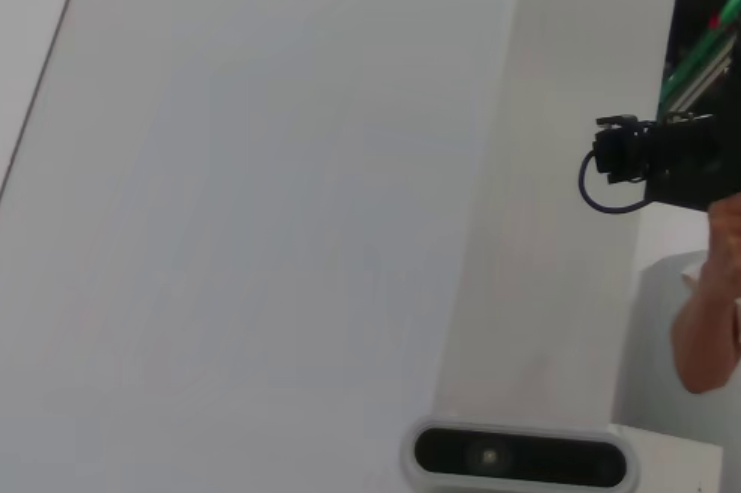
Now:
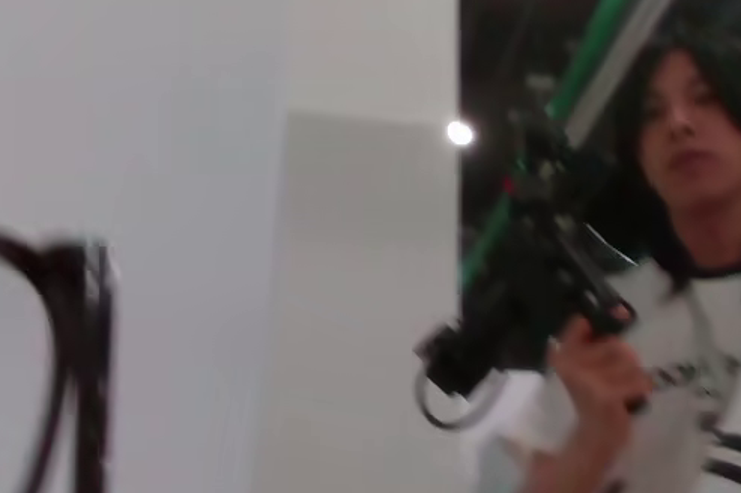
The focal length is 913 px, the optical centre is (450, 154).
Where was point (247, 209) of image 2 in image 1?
[489, 27]
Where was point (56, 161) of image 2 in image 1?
out of view
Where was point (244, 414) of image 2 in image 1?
[471, 215]
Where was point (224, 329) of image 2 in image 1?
[459, 137]
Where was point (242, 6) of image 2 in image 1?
out of view
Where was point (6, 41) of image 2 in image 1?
out of view
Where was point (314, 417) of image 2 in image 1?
[506, 225]
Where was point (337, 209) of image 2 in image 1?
[549, 32]
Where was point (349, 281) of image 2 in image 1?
[553, 104]
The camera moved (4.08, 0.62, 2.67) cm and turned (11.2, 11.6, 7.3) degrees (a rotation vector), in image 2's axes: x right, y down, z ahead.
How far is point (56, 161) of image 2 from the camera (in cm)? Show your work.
Same point in image 1: out of view, so can't triangulate
Estimated depth ≈ 79.8 cm
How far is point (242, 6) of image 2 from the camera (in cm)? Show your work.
Same point in image 1: out of view, so can't triangulate
Estimated depth ≈ 93.4 cm
